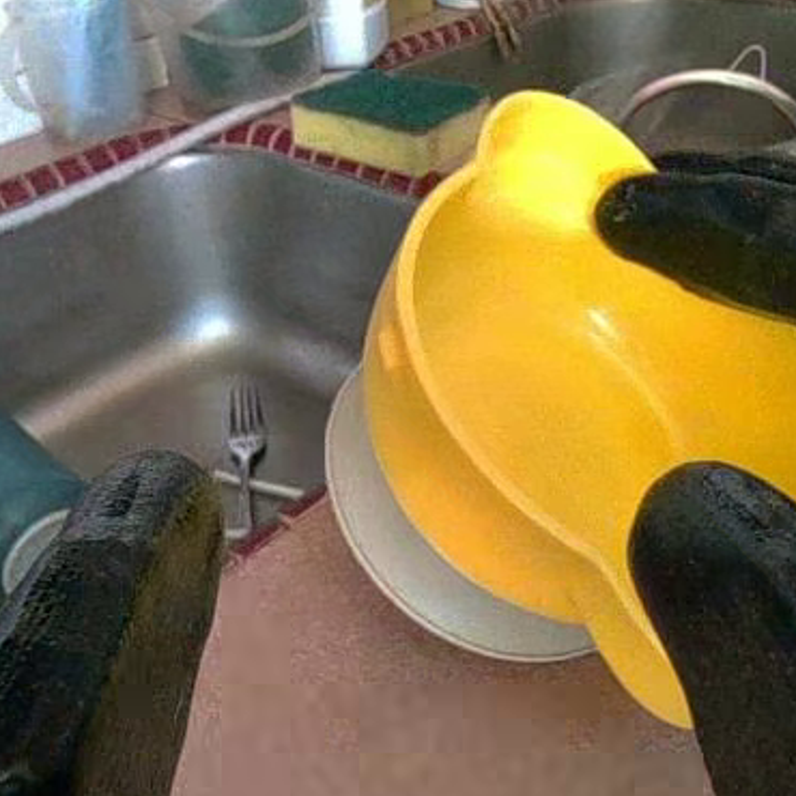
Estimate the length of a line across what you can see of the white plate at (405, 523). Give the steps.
Real span ≈ 7.7 cm
Edges: (326, 435), (528, 661)
Apparent span = √((528 − 326)² + (661 − 435)²) = 303 px
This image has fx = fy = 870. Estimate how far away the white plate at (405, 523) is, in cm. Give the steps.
Depth = focal length × real span / apparent span = 870 × 7.7 / 303 = 22.1 cm
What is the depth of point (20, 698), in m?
0.062
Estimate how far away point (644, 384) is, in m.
0.238
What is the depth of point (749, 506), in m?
0.088
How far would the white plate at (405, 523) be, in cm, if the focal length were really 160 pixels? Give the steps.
Depth = focal length × real span / apparent span = 160 × 7.7 / 303 = 4.1 cm
